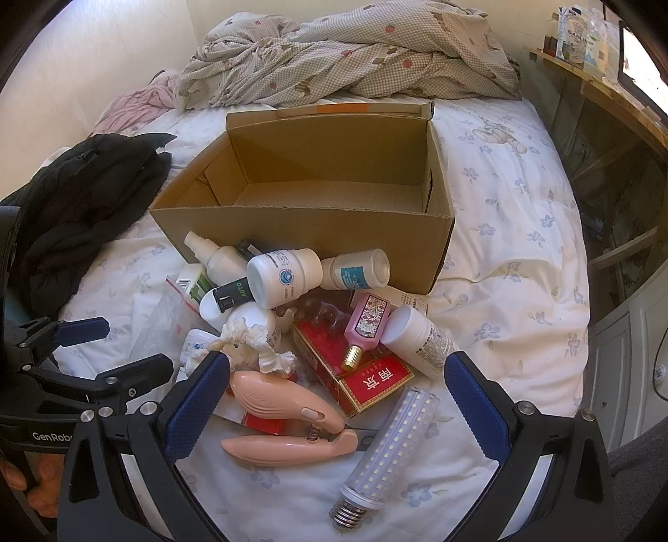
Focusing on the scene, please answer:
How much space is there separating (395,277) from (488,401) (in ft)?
0.455

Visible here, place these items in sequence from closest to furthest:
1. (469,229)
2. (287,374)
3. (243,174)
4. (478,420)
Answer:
(478,420) < (287,374) < (469,229) < (243,174)

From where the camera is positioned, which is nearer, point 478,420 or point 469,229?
point 478,420

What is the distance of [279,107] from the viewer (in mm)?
503

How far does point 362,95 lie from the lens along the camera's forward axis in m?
0.499

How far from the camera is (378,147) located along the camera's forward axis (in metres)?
0.278

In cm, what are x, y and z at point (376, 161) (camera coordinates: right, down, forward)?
(5.2, -14.6, 29.2)

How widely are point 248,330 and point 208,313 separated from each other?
42 mm

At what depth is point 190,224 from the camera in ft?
0.653

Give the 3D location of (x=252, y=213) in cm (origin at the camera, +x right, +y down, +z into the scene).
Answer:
(-5.8, -4.7, 17.3)

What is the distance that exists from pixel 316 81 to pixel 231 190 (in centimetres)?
38.6

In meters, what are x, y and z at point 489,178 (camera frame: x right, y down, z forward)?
(0.191, -0.124, 0.259)

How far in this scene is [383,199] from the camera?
11.53 inches

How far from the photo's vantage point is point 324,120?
0.854 feet

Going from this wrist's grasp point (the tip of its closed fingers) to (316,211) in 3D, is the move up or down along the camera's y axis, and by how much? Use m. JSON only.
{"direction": "up", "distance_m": 0.080}

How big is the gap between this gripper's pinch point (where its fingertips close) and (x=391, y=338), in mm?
49

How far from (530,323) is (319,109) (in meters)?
0.342

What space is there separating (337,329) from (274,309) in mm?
47

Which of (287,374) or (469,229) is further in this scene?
(469,229)

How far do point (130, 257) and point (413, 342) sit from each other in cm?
40.3

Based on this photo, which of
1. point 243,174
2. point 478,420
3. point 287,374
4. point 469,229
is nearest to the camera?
point 478,420

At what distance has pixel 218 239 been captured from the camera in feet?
0.680

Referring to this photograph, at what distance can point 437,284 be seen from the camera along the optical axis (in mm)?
215

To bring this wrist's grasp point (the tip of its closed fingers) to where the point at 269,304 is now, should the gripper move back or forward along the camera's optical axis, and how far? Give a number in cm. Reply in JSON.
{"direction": "forward", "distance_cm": 3.5}

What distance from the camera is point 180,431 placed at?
6.0 centimetres

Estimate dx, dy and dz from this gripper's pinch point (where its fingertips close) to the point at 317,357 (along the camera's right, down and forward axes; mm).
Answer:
(-12, 16, 41)

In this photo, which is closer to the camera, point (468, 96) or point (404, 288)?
point (404, 288)
